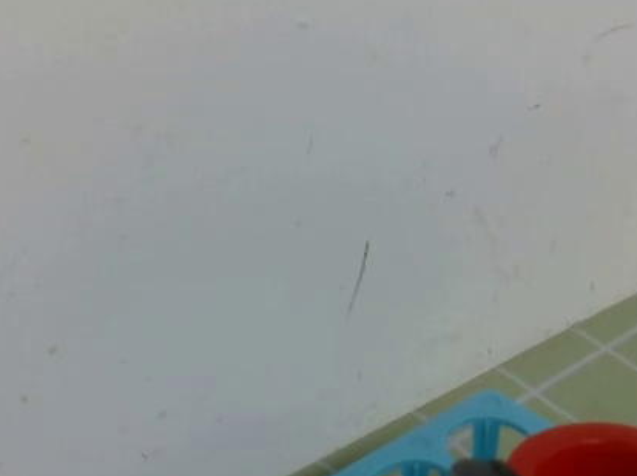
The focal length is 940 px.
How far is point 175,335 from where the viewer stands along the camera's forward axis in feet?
0.978

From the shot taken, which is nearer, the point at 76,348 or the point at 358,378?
the point at 76,348

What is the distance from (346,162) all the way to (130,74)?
91mm

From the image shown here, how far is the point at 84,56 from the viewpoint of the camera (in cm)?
24.5

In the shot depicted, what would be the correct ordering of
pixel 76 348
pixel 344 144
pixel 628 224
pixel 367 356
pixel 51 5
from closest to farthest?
pixel 51 5 → pixel 76 348 → pixel 344 144 → pixel 367 356 → pixel 628 224

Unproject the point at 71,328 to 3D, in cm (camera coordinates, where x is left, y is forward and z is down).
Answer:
(7.2, 27.1, 2.7)

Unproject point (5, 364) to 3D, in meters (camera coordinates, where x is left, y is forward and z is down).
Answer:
(0.089, 0.261, 0.036)

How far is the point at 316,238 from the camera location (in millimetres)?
325

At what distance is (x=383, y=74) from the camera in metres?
0.318

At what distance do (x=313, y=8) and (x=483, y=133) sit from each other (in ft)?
0.333

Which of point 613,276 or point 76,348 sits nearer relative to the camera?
point 76,348

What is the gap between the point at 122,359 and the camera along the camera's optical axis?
28.7cm

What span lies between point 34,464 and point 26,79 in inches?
4.64

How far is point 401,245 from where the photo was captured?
1.167ft

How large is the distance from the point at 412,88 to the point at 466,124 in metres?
0.035

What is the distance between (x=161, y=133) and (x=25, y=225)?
0.153 ft

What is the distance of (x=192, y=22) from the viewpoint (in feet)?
0.863

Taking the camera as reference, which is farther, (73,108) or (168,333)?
(168,333)

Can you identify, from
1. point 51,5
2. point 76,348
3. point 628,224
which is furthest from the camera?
point 628,224

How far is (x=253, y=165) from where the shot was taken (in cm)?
29.5

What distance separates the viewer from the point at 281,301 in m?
0.324

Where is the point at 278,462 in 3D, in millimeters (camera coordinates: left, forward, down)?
(15, 353, 86)
